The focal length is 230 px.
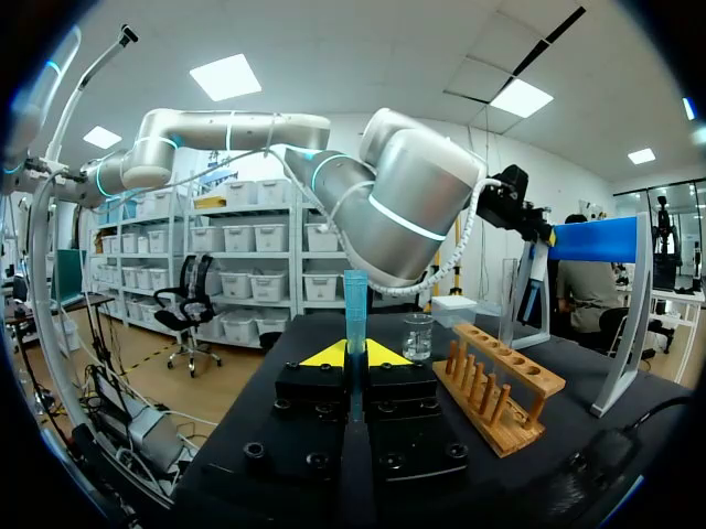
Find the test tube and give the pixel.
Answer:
(355, 302)

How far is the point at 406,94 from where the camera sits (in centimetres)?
198.5

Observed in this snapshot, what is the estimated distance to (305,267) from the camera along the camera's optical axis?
2.210 m

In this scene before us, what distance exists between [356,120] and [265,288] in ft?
6.929

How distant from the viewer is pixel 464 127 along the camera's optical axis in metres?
2.456

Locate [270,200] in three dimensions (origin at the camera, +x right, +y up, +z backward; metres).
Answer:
(-0.774, 0.522, -1.929)

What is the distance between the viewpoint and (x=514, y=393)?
0.248 m

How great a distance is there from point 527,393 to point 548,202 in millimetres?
3654

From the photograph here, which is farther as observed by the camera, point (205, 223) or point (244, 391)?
point (205, 223)

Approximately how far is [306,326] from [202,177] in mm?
2804

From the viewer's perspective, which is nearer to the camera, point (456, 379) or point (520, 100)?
point (456, 379)

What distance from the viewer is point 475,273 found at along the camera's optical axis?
97.74 inches

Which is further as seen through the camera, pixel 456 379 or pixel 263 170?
pixel 263 170

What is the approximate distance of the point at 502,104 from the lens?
1779 millimetres

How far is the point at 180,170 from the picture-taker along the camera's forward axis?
7.707 ft

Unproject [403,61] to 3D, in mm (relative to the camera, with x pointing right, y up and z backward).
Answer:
(400, 1740, -1471)

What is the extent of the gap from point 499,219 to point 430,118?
277.5cm

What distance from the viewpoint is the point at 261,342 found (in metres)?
1.699
